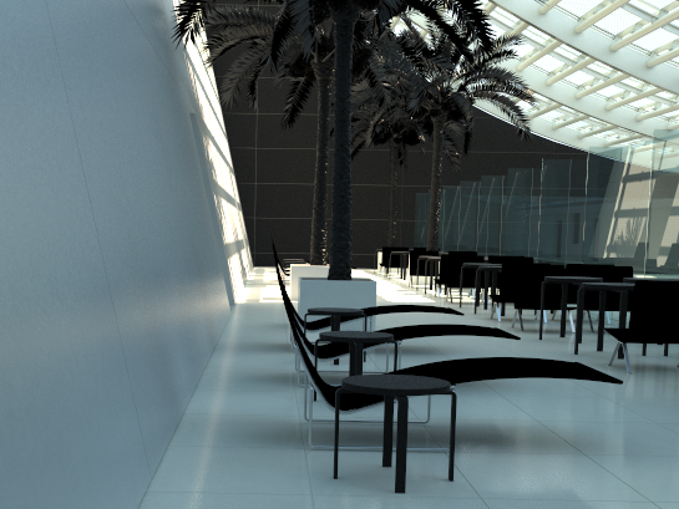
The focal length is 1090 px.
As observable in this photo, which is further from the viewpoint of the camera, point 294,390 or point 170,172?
point 170,172

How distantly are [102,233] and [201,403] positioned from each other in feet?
8.73

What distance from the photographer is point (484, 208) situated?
25783 mm

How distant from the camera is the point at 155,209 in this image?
27.5ft

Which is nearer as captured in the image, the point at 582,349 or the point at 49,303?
the point at 49,303

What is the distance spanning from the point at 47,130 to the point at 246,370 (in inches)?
217

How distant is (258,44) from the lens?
20.2 metres

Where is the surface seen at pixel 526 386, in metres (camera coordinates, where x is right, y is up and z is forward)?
(1.58, -1.13, 9.30)

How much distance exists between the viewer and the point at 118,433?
15.5ft

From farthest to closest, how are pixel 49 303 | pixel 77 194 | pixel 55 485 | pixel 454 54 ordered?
1. pixel 454 54
2. pixel 77 194
3. pixel 49 303
4. pixel 55 485

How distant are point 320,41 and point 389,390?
15.9 meters

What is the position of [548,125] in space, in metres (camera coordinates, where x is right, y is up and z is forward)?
(7.25, 4.44, 39.34)

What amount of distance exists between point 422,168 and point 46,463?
36691mm

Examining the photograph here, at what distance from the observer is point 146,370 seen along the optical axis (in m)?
6.01

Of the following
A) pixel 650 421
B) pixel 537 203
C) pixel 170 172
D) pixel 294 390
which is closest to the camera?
pixel 650 421

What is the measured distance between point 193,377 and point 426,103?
20.4 meters

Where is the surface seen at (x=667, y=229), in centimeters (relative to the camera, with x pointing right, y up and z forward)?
(419, 29, 1447)

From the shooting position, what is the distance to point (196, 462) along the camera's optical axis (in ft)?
19.1

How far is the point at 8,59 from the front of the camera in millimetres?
4092

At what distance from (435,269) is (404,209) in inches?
598

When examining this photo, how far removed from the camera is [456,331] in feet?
30.0

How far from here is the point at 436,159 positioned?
2811 cm
